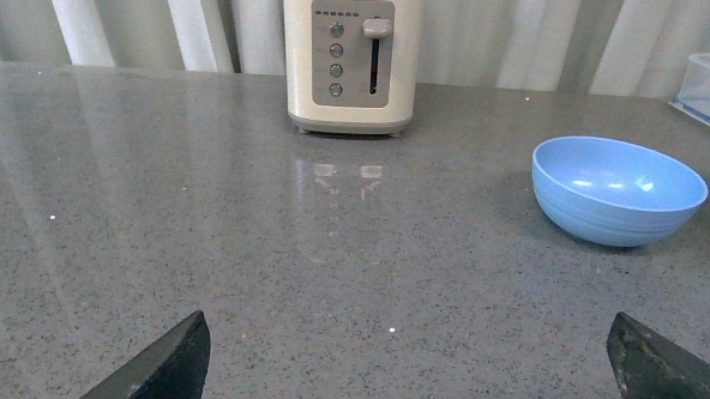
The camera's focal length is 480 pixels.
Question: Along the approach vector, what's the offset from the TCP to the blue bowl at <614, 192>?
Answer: 32.9 cm

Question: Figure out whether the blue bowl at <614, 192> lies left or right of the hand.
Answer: Right

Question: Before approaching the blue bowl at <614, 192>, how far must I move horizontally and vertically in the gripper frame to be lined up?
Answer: Right by 23.3 cm, then down by 12.6 cm

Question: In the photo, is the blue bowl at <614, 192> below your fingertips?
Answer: No

